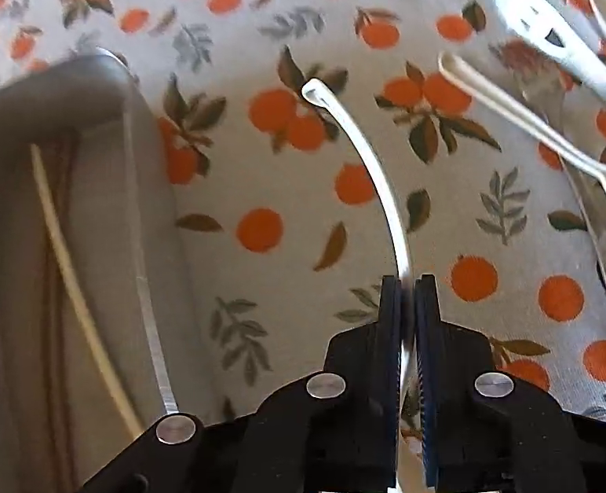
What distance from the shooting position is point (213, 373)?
202mm

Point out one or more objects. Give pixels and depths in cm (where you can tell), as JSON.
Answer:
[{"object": "pale chopstick", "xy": [77, 288], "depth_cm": 21.3}, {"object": "metal tray", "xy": [151, 233], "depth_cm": 18.0}, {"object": "cream plastic spoon", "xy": [388, 200]}]

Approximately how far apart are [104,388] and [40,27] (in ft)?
0.83

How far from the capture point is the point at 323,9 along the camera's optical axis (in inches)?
10.27

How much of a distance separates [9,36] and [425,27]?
304 mm

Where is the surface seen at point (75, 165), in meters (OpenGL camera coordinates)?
(-0.126, 0.038, -0.241)

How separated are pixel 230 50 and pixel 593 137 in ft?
0.68

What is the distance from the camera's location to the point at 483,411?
2.96 inches

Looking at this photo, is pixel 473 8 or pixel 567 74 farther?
pixel 473 8

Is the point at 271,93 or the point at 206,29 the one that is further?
the point at 206,29

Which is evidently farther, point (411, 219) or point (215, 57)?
point (215, 57)

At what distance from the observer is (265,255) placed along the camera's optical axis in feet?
0.71

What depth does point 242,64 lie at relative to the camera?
0.25 meters

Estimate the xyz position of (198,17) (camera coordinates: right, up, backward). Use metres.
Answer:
(-0.070, 0.136, -0.271)

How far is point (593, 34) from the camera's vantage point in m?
0.23

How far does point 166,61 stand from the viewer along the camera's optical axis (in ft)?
0.86

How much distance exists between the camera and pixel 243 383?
19.9 cm

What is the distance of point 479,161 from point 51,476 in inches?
10.34
